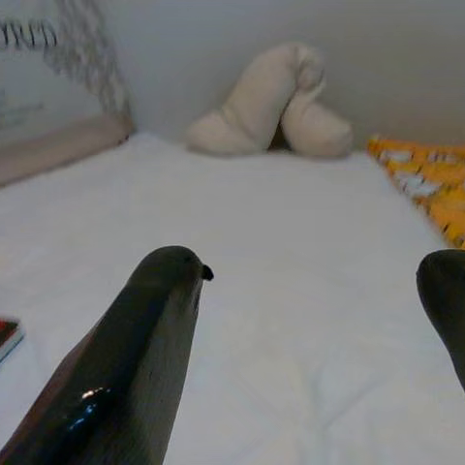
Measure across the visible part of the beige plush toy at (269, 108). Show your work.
Real size ~ 25.0 cm
Edge pixels: (269, 145), (271, 48)
Size in pixels = sqrt((271 - 269)**2 + (145 - 48)**2) = 97 px
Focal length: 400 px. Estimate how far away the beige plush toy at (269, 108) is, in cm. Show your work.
Distance from the camera = focal length * real size / size in pixels = 400 * 25.0 / 97 = 103.1 cm
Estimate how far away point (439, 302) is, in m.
0.09
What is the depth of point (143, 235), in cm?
58.2
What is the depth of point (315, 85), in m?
1.05
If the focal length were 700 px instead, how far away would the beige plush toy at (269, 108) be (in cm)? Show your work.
Distance from the camera = focal length * real size / size in pixels = 700 * 25.0 / 97 = 180.4 cm
